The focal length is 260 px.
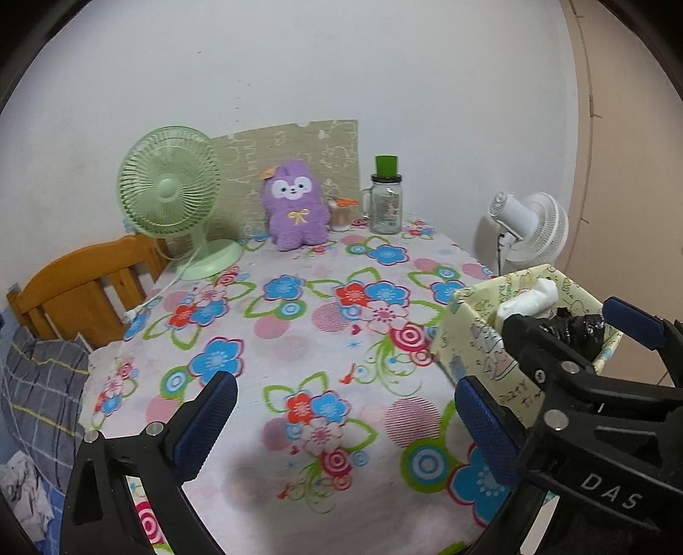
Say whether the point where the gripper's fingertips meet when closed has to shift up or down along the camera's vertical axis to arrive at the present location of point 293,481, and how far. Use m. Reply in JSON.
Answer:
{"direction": "down", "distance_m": 0.130}

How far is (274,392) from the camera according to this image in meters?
0.28

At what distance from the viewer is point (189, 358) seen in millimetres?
318

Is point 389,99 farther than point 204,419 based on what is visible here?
Yes

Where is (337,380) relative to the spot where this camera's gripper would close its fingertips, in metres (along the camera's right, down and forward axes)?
(-0.007, 0.058, 0.157)

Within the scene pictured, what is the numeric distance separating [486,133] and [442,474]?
0.91 meters

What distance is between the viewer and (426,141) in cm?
63.0

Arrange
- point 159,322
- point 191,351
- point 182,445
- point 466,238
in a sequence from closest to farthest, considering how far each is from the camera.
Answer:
point 182,445, point 191,351, point 159,322, point 466,238

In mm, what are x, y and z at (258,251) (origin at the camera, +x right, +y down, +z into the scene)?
(-200, -110, 585)

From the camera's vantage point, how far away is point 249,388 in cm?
28.0

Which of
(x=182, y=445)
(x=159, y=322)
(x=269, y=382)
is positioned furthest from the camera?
(x=159, y=322)

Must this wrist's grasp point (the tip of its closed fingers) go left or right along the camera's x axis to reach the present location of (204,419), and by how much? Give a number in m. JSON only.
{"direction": "left", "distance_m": 0.049}

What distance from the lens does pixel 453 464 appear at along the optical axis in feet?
0.63

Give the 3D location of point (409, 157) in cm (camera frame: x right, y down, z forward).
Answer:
(18.3, -39.8, 65.2)

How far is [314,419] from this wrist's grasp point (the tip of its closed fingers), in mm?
150

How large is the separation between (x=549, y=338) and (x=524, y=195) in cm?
105.1

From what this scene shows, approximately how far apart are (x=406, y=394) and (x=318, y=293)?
0.23m

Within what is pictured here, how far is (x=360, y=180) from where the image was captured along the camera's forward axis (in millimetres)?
663

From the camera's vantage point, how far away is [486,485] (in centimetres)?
16.7

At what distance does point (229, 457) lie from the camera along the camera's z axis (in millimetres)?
208

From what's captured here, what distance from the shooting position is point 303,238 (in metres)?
0.56

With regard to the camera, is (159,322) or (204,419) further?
(159,322)

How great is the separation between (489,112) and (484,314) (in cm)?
76.6

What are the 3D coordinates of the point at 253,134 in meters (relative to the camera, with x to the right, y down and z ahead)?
(-0.222, -0.401, 0.524)

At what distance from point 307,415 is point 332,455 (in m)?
0.05

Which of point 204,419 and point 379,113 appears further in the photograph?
point 379,113

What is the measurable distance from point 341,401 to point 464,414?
18.6cm
